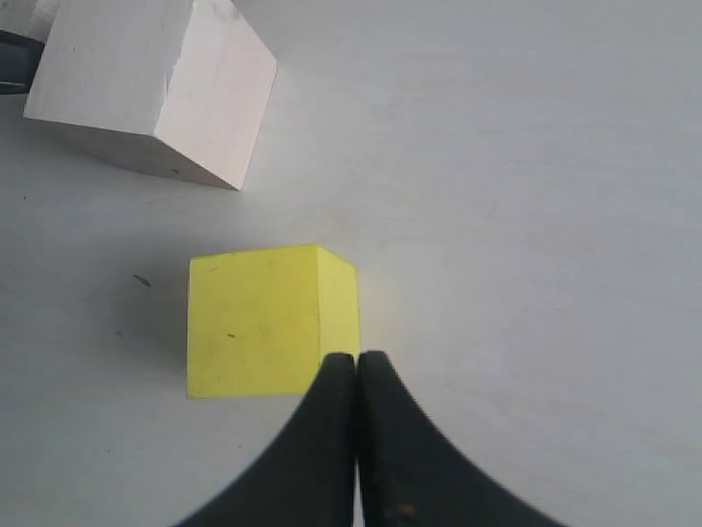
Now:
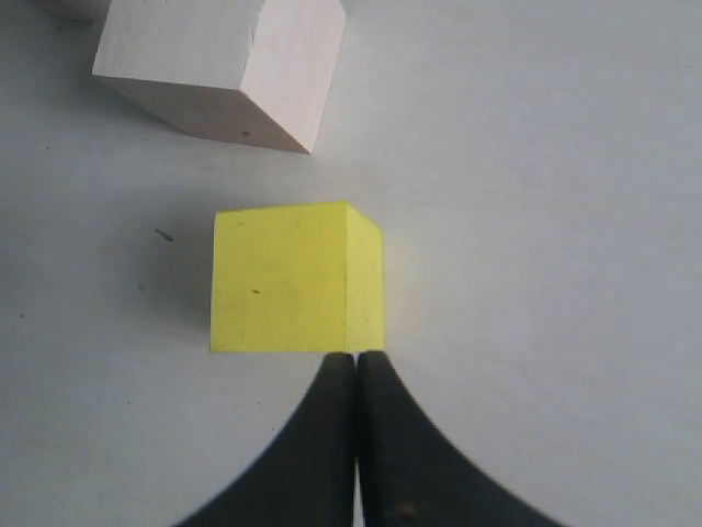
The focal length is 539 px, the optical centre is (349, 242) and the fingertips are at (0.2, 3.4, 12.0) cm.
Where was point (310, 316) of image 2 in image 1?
[285, 358]
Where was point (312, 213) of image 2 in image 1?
[284, 256]
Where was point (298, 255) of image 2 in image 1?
[272, 298]
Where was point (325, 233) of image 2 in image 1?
[297, 275]
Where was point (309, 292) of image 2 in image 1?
[284, 334]
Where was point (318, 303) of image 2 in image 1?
[292, 345]
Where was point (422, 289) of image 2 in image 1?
[397, 325]
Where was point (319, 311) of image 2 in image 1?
[294, 352]
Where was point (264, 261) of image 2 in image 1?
[238, 305]
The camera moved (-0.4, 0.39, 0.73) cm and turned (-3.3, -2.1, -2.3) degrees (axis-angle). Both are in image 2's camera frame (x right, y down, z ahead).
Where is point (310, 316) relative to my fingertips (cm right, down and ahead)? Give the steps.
Match in image 1: (285, 358)
Lens distortion: small
With the camera's turn undone = (285, 358) rotated by (3.3, 2.1, 2.3) degrees = (302, 323)
Shift in x = 302 − 310 = -8 px, too small to triangulate
Estimated depth ≈ 21.3 cm
Right of the camera = (x − centre x) × depth / focal length = (310 − 349) × 21.3 / 539 = -1.5 cm
Down from the camera = (y − centre y) × depth / focal length = (316 − 242) × 21.3 / 539 = 2.9 cm
Offset = (right, down, depth) − fingertips = (-1.5, 2.9, 21.3) − (0.2, 3.4, 12.0) = (-1.7, -0.5, 9.3) cm
If I closed now, would that point be between the fingertips? no
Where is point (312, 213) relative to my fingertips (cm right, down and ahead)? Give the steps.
Match in image 1: (284, 256)
Lens distortion: small
With the camera's turn undone = (284, 256) rotated by (3.3, 2.1, 2.3) degrees = (304, 223)
Shift in y = 223 − 213 = 10 px
Pixels from centre = 223 − 242 = -19 px
Depth = (focal length × move down − pixels from centre × move ahead) / shift = (539 × 0.39 − (-19) × 0.73) / 10 = (210.21 − (-13.87)) / 10 = 224.08 / 10 = 22.4 cm
Right of the camera = (x − centre x) × depth / focal length = (312 − 349) × 22.4 / 539 = -1.5 cm
Down from the camera = (y − centre y) × depth / focal length = (213 − 242) × 22.4 / 539 = -1.2 cm
Offset = (right, down, depth) − fingertips = (-1.5, -1.2, 22.4) − (0.2, 3.4, 12.0) = (-1.7, -4.6, 10.4) cm
If I closed now, would that point be between the fingertips? no
